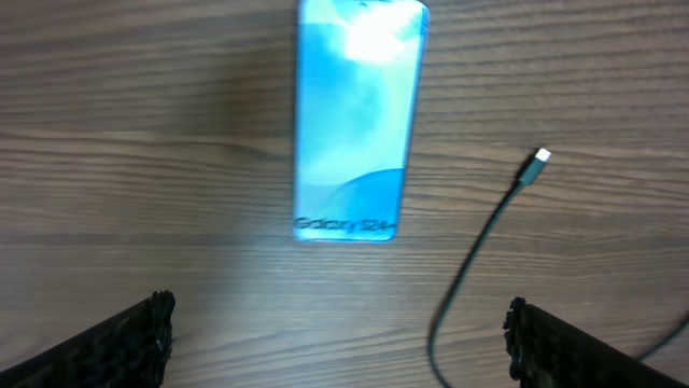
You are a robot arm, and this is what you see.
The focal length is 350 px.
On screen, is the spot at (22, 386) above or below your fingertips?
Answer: below
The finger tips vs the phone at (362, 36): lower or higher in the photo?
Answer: lower
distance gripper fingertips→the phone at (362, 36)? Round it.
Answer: around 7 inches
